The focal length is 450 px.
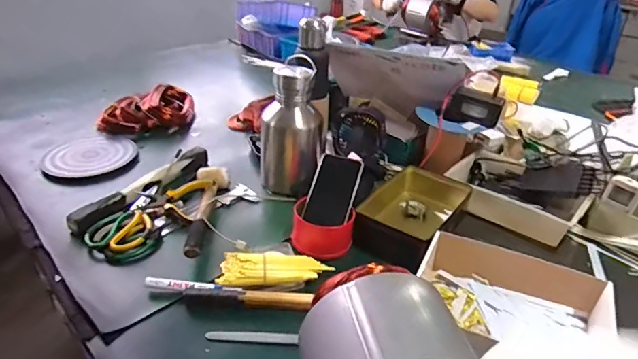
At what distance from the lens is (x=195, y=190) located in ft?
2.866

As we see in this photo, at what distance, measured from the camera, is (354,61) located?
1.008 meters

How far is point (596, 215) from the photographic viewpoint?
2.605 feet

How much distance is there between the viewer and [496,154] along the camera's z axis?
3.341 feet

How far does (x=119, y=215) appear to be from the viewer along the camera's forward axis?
2.653 ft

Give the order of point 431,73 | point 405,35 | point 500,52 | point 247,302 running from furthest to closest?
point 405,35, point 500,52, point 431,73, point 247,302

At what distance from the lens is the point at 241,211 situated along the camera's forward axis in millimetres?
879

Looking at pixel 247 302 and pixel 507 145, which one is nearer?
pixel 247 302

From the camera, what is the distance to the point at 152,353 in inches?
23.17

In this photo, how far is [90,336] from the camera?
0.599m

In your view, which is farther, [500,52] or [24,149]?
[500,52]

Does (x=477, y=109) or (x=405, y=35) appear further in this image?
(x=405, y=35)

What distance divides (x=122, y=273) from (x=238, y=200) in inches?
10.29

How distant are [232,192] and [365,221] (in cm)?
30.3

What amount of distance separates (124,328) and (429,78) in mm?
741

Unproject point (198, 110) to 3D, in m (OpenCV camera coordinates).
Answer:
(-0.389, -0.224, 1.444)

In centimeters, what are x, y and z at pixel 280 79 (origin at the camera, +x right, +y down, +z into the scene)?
(-7.3, -19.2, 85.1)

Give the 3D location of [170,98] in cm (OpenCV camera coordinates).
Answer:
(-41.1, -22.3, 123.3)

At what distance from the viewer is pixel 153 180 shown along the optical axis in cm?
90.3

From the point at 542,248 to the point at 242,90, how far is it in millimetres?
1242

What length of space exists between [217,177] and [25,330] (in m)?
1.110

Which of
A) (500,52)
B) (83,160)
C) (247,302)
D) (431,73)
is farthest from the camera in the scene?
(500,52)

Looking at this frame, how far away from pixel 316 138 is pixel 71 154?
0.600 m
